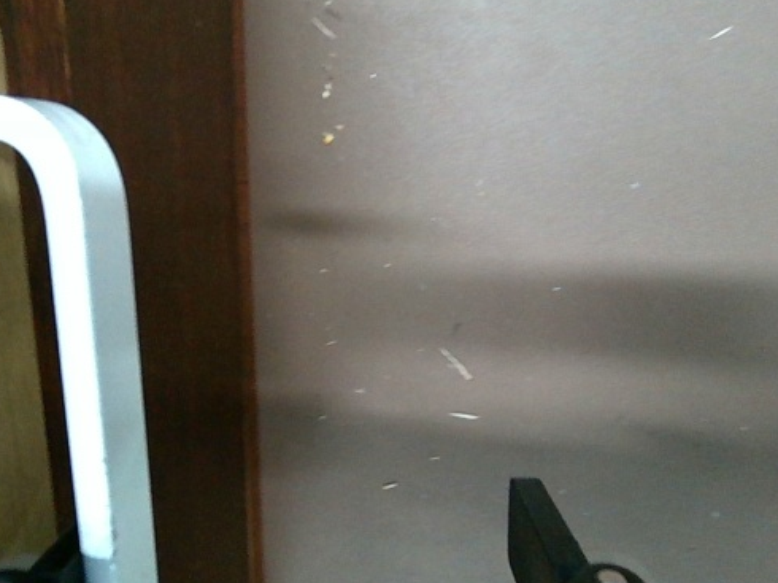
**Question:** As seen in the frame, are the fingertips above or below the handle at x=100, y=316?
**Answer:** below

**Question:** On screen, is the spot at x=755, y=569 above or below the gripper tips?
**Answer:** below

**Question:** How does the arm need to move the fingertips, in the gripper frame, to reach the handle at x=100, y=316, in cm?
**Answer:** 4.1 cm to the left; 5.7 cm up; 4.2 cm back

